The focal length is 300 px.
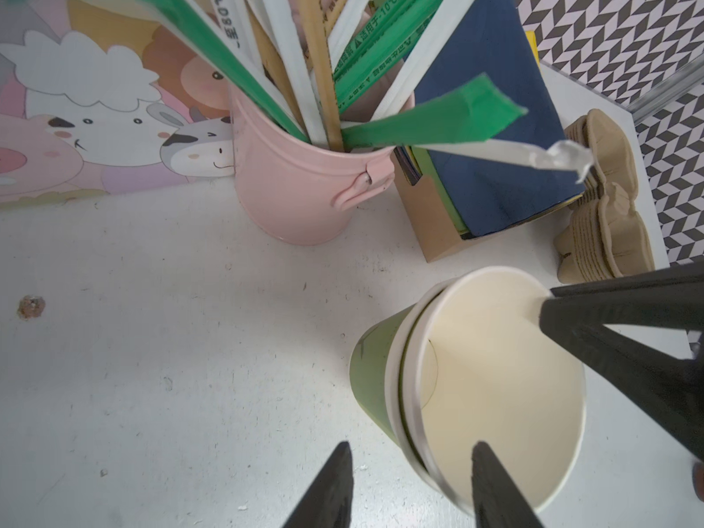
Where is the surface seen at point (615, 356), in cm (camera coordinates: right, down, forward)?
(10.9, 3.6, 10.5)

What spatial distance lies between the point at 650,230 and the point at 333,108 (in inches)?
26.94

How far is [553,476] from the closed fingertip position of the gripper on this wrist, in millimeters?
73

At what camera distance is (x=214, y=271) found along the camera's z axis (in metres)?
0.232

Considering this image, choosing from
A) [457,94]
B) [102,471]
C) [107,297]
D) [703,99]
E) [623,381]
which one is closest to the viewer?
[457,94]

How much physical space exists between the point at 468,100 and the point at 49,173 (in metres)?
0.220

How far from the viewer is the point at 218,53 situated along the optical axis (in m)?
0.105

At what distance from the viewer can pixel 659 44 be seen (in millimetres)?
447

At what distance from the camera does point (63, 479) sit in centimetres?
18.1

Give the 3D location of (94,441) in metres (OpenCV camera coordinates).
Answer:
(-0.143, 0.095, 0.188)

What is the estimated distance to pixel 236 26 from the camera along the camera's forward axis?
11.8 centimetres

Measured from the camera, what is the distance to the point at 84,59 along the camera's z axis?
142 millimetres

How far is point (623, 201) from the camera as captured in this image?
0.313 metres

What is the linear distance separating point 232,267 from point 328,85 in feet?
0.474

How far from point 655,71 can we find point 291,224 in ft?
2.415

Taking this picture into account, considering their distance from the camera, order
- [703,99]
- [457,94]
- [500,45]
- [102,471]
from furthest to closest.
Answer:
[703,99], [500,45], [102,471], [457,94]

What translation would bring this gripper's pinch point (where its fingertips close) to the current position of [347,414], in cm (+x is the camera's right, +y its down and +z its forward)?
(-1.8, 5.5, 13.9)

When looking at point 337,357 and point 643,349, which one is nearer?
point 643,349

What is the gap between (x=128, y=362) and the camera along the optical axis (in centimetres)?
20.4

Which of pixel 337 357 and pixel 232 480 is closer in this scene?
pixel 232 480

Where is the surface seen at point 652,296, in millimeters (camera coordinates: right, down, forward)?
(111, 11, 92)

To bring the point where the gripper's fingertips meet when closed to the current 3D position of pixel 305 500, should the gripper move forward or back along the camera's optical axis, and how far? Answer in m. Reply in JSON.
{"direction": "back", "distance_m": 0.024}

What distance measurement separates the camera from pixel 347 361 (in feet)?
0.792

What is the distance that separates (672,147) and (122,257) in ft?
2.835

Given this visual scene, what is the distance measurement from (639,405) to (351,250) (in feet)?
0.707

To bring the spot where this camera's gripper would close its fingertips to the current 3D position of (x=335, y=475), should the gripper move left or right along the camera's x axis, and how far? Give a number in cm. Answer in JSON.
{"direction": "left", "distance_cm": 2.0}

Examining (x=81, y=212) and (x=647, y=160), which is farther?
(x=647, y=160)
